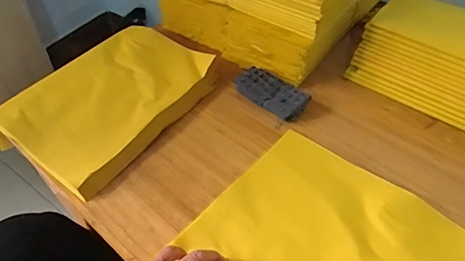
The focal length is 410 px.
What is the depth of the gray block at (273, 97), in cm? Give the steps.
Opposite edges: (239, 74), (303, 111)
Actual size ≈ 11.0 cm
Size in pixels = √((303 − 239)² + (111 − 74)²) = 74 px
Depth = focal length × actual size ÷ size in pixels = 410 × 11.0 ÷ 74 = 60.9 cm
